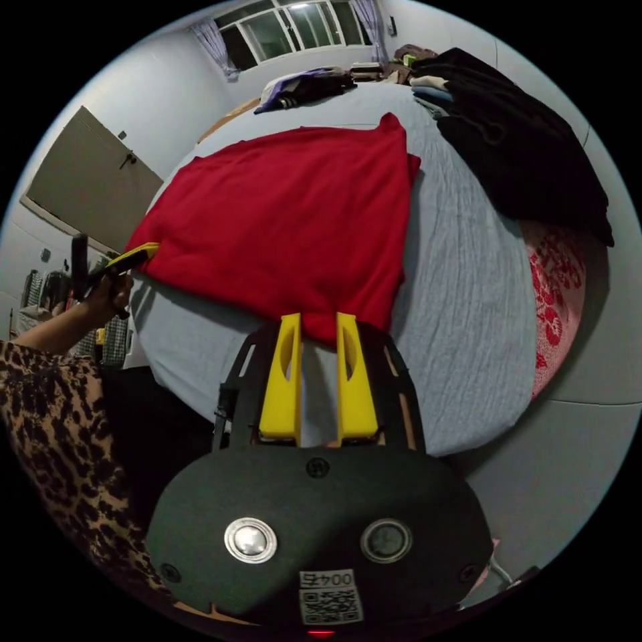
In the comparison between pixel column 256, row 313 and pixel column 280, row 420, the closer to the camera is pixel column 280, row 420.
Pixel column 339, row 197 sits 16.2 cm from the camera.
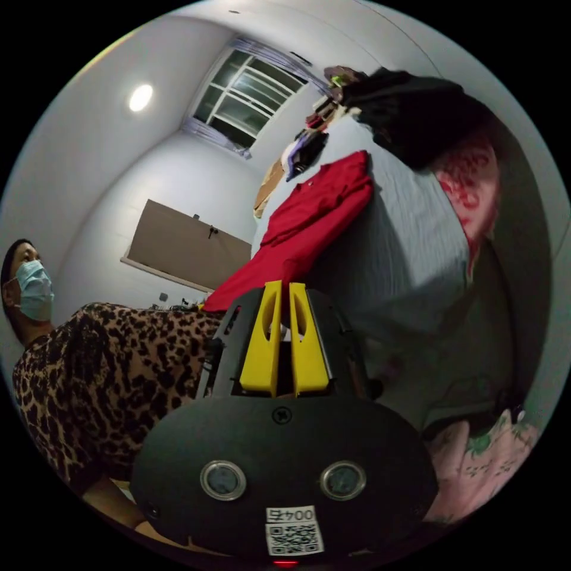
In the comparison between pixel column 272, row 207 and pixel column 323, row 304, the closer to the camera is pixel column 323, row 304.
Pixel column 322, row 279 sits 41.1 cm from the camera.
